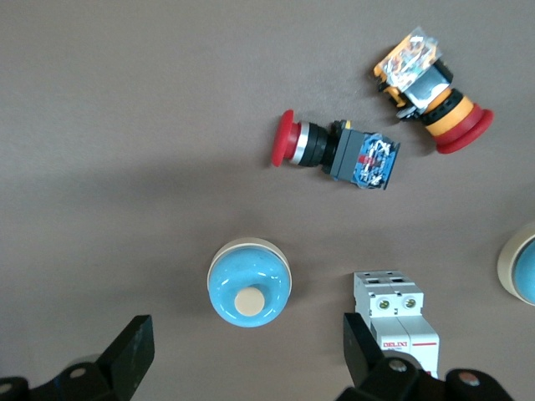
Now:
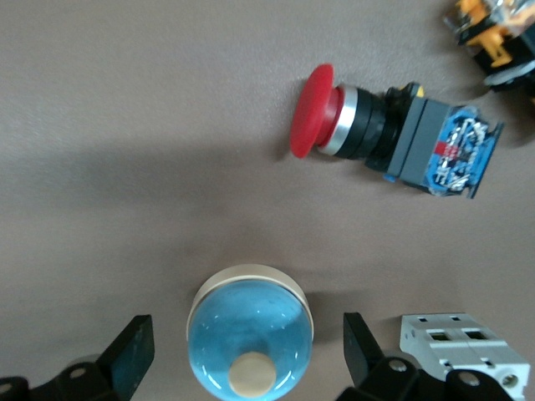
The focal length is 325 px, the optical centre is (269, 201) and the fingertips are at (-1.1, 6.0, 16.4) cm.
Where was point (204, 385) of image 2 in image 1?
[219, 312]
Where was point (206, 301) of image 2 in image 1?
[219, 260]
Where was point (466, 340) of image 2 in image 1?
[389, 282]
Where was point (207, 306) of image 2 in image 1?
[220, 263]
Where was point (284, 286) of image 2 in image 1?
[271, 250]
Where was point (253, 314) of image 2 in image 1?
[250, 266]
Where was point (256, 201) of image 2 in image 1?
[251, 195]
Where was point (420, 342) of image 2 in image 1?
[361, 287]
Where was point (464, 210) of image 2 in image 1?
[388, 198]
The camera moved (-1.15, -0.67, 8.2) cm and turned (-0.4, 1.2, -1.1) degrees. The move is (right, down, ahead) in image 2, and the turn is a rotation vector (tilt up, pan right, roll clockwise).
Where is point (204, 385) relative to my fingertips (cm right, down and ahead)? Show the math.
Same point in image 1: (219, 312)
Lens distortion: small
With the camera's turn undone = (219, 312) rotated by (0.4, -1.2, 1.1) degrees = (210, 309)
Parallax in y = 309 - 385 = -76 px
Pixels from centre = 309 - 201 = 108 px
Depth = (focal length × move down - pixels from centre × move ahead) / parallax = (325 × (-0.67) - 108 × 8.2) / (-76) = (-217.75 - 885.6) / (-76) = -1103.35 / (-76) = 14.5 cm
Right of the camera = (x - centre x) × depth / focal length = (204 - 269) × 14.5 / 325 = -2.9 cm
Down from the camera = (y - centre y) × depth / focal length = (385 - 201) × 14.5 / 325 = 8.2 cm
From the fingertips = (right, down, depth) - fingertips = (-2.9, 8.2, 14.5) - (-1.1, 6.0, 16.4) = (-1.8, 2.2, -1.9) cm
Between the fingers? no
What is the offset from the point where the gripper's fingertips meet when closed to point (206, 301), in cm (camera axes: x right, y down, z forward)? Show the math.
Same point in image 1: (219, 260)
Lens distortion: small
With the camera's turn undone = (219, 260) rotated by (0.4, -1.2, 1.1) degrees = (211, 257)
Parallax in y = 257 - 301 = -44 px
Pixels from centre = 257 - 201 = 56 px
Depth = (focal length × move down - pixels from centre × move ahead) / parallax = (325 × (-0.67) - 56 × 8.2) / (-44) = (-217.75 - 459.2) / (-44) = -676.95 / (-44) = 15.4 cm
Right of the camera = (x - centre x) × depth / focal length = (206 - 269) × 15.4 / 325 = -3.0 cm
Down from the camera = (y - centre y) × depth / focal length = (301 - 201) × 15.4 / 325 = 4.7 cm
From the fingertips = (right, down, depth) - fingertips = (-3.0, 4.7, 15.4) - (-1.1, 6.0, 16.4) = (-1.9, -1.3, -1.0) cm
Between the fingers? maybe
